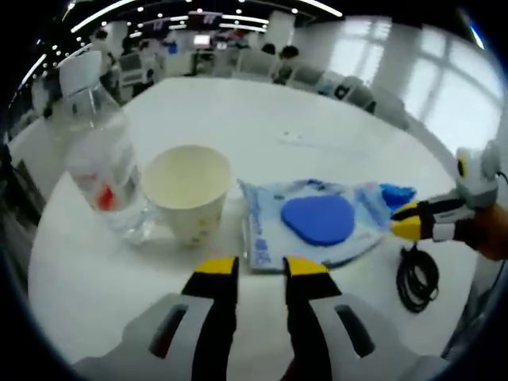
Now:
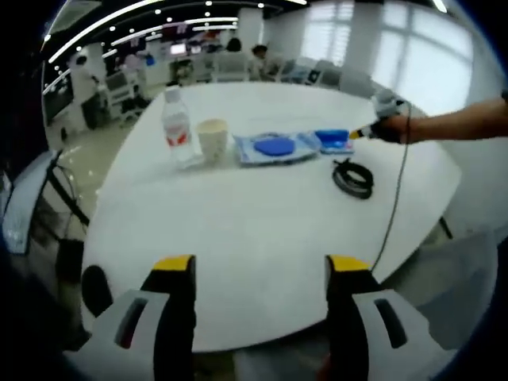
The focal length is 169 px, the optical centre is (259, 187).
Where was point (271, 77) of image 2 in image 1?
[296, 85]
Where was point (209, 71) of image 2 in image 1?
[230, 69]
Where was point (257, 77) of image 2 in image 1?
[282, 82]
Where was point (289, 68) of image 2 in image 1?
[315, 80]
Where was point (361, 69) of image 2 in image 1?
[392, 93]
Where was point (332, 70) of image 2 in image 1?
[361, 89]
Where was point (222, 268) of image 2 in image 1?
out of view
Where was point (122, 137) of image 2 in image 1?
hidden
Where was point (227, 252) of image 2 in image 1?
out of view
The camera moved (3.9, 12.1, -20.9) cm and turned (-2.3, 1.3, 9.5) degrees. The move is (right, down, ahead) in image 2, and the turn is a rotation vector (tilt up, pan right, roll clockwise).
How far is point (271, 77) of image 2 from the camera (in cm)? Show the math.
In image 1: (296, 85)
Lens distortion: too large to triangulate
Depth: about 215.6 cm
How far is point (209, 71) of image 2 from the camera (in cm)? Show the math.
In image 1: (230, 69)
Lens distortion: too large to triangulate
Depth: about 233.2 cm
